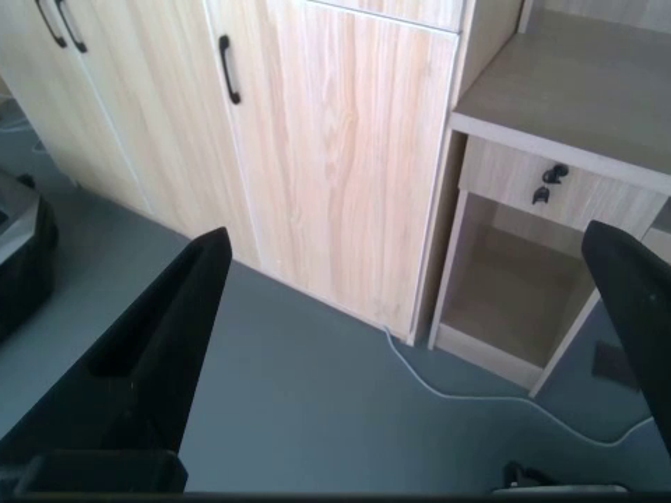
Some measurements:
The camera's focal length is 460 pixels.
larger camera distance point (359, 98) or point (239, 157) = point (239, 157)
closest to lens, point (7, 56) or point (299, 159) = point (299, 159)
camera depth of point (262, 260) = 1168 millimeters
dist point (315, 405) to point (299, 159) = 555 millimeters
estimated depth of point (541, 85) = 687 millimeters
